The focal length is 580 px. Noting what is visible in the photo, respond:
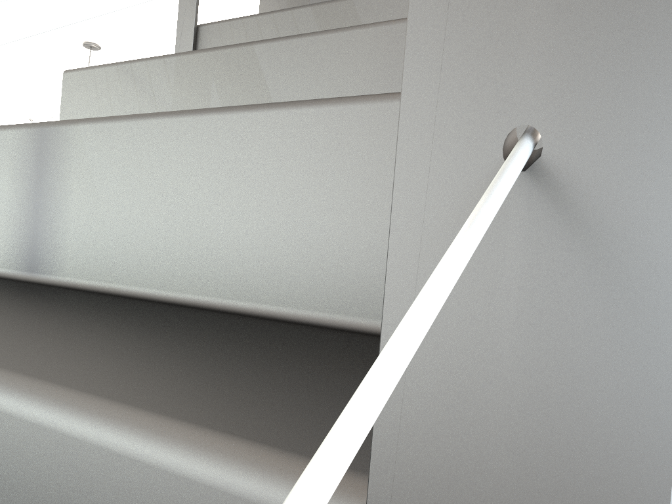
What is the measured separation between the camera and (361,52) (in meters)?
0.69

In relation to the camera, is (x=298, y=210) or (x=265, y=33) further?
(x=265, y=33)

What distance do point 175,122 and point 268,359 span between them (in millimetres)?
305

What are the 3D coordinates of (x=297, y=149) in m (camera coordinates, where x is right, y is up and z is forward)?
(-0.03, 0.09, 0.43)

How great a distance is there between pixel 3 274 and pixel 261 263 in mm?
340

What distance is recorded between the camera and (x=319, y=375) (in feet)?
0.78

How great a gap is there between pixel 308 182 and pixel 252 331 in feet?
0.42

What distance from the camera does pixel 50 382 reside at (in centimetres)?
19

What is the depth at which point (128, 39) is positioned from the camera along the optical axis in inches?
111

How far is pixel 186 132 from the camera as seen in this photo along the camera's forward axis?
0.49 meters

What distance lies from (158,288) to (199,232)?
0.06 m

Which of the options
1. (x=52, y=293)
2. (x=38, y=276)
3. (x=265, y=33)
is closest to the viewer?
(x=52, y=293)

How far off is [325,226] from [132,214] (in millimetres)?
205

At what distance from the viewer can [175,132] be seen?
0.50m

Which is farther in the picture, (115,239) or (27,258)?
(27,258)

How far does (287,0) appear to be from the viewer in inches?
53.4

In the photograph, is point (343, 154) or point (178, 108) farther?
point (178, 108)

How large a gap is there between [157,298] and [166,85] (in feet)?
1.55

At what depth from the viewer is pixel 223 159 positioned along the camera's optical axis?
0.47m

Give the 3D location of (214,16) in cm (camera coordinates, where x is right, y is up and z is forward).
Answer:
(-51, 106, 246)

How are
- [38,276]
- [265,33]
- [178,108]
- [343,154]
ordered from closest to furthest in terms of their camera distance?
[343,154], [38,276], [178,108], [265,33]

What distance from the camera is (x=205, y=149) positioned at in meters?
0.48

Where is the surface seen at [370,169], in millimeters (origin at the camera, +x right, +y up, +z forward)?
(24, 67, 400)
